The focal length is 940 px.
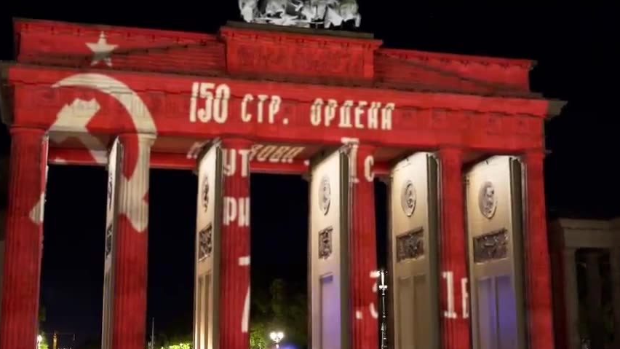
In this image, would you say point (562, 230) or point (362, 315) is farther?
point (562, 230)

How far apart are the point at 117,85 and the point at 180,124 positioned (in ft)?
10.1

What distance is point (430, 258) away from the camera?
44.4 m

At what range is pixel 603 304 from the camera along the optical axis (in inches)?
2748

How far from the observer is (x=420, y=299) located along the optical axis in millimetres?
47625

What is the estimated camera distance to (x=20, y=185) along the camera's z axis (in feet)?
128

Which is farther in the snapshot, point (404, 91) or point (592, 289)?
point (592, 289)

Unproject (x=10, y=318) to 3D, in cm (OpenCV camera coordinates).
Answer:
(-1183, 567, 3807)

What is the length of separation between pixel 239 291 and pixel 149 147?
728 cm

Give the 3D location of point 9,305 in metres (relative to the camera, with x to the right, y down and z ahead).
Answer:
(-11.90, 5.20, 38.19)

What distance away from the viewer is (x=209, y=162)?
44.7m

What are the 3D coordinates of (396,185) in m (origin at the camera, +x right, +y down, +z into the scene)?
(4.57, 0.57, 49.40)

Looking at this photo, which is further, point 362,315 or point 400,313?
point 400,313

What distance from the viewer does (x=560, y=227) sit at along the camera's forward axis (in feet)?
166

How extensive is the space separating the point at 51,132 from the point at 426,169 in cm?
1728

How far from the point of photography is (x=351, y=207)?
4304cm

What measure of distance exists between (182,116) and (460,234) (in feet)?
45.1

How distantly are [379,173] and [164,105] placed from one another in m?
14.0

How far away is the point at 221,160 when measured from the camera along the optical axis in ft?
137

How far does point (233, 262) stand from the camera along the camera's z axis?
40.7 metres

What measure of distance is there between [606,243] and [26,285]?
3057cm
